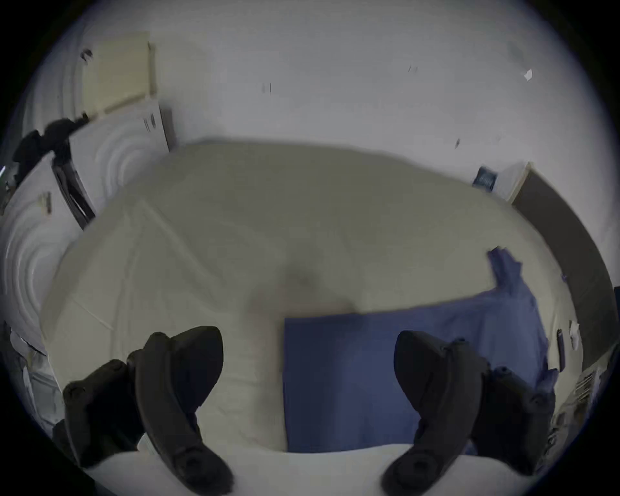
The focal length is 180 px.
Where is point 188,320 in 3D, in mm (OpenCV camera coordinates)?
(-163, 96, 198)

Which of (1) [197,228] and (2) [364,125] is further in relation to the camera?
(2) [364,125]

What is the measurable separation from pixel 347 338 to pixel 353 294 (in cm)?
6.4

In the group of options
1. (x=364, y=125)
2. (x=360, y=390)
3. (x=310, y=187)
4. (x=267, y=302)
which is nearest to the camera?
(x=360, y=390)

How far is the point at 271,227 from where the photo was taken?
321 millimetres

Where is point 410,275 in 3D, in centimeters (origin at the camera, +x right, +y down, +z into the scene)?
(16.5, 4.5, 27.3)

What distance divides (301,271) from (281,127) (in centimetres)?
80.7

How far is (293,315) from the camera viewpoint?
0.220m

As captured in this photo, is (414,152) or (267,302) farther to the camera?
(414,152)

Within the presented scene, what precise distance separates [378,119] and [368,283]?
796mm

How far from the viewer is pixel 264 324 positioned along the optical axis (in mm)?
209

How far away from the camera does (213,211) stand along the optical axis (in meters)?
0.343

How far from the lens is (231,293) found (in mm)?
232

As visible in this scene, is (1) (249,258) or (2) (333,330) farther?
(1) (249,258)

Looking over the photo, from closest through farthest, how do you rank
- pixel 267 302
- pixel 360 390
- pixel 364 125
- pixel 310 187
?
pixel 360 390 < pixel 267 302 < pixel 310 187 < pixel 364 125

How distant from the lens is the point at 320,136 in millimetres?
774

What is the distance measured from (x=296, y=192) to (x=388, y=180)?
12.44 inches

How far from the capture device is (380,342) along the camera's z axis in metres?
0.199

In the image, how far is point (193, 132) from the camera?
0.783 meters

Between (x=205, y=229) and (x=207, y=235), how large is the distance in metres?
0.019

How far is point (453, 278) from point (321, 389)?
296 mm

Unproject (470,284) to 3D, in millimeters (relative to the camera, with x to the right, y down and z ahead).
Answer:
(314, 70, 266)

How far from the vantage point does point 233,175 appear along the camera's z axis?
1.496 ft
